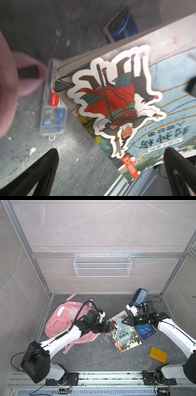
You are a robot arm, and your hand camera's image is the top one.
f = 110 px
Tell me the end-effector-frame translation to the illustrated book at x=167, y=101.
Right 6.0 cm, then up 2.8 cm, then forward 3.7 cm
